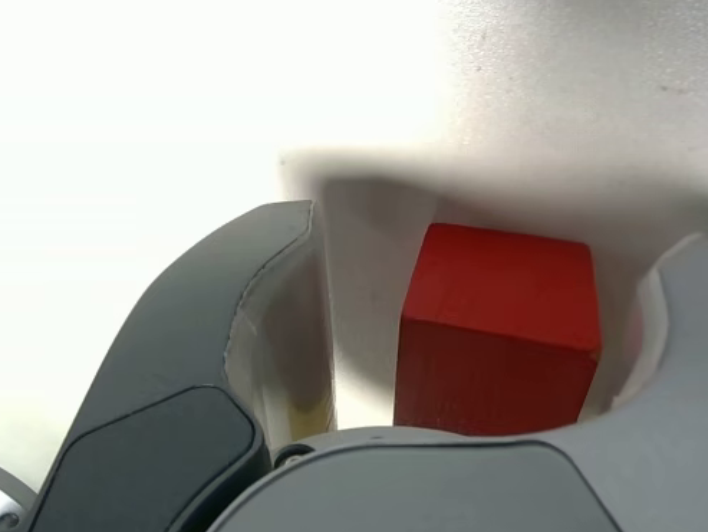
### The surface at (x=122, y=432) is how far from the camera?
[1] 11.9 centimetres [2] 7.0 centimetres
2

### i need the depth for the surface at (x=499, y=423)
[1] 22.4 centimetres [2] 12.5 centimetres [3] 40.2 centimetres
2

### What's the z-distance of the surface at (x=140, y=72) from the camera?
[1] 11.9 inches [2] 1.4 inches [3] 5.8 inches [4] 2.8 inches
3

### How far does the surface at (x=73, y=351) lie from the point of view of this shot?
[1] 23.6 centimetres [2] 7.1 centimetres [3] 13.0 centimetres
1

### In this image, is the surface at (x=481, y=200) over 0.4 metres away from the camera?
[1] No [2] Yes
1

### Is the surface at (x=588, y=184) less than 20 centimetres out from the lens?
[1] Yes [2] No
1

